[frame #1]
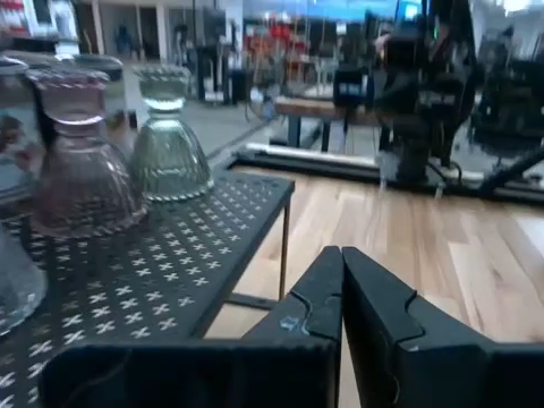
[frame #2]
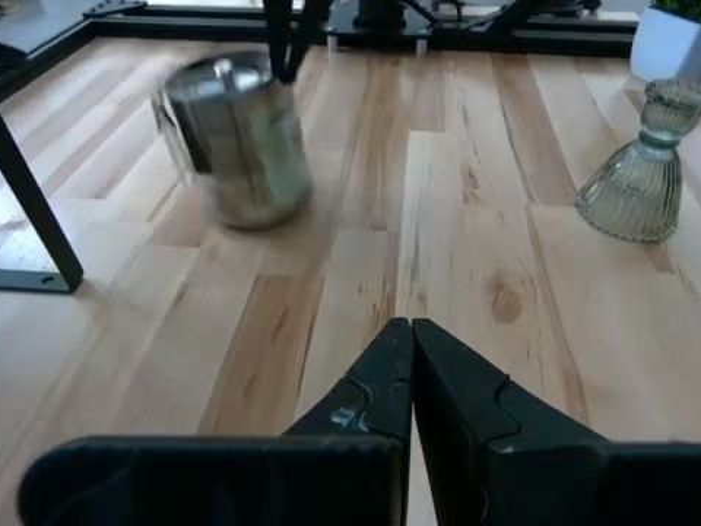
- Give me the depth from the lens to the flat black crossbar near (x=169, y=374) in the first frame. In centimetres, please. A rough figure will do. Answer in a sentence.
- That's 4 centimetres.
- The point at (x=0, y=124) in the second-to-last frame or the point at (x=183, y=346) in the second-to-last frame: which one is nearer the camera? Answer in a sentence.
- I'd say the point at (x=183, y=346) in the second-to-last frame.
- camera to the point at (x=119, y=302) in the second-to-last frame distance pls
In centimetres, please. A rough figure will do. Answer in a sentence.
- I'd say 17 centimetres.
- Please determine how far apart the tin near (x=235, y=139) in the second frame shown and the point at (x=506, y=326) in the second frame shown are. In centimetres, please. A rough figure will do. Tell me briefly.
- Around 19 centimetres.
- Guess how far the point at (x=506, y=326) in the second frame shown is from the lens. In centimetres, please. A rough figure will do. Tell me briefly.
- 26 centimetres, roughly.
